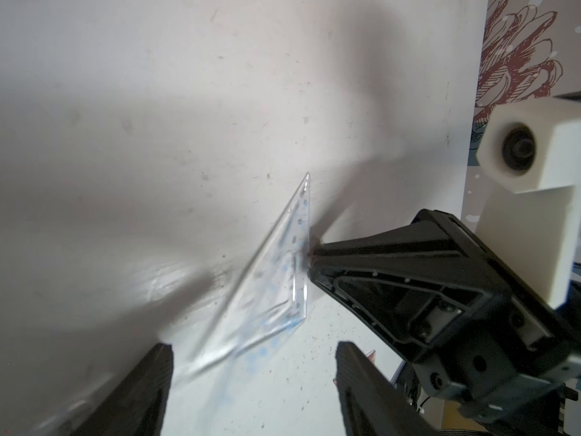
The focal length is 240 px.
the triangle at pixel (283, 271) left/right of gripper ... right
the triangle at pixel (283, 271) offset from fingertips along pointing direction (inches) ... 2
